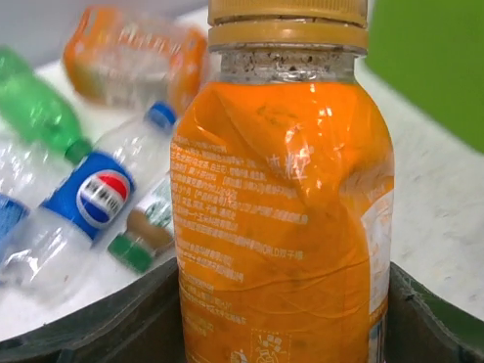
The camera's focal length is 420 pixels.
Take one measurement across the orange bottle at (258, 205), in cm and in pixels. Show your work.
Actual size ≈ 5.6 cm
Edge pixels: (173, 205), (391, 205)
Apparent size = 391 - 173 = 218 px
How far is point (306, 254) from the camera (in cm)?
9.4
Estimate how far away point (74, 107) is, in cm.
48.9
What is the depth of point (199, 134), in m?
0.098
